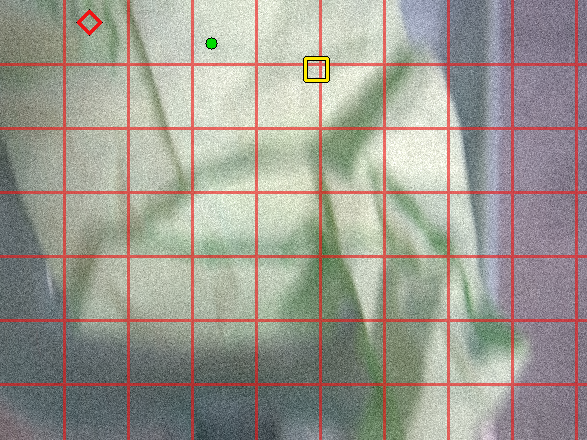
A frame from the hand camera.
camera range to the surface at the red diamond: 2.8 inches.
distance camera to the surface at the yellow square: 3.3 inches.
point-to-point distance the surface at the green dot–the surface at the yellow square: 1.1 inches.
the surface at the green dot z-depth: 3.0 inches.
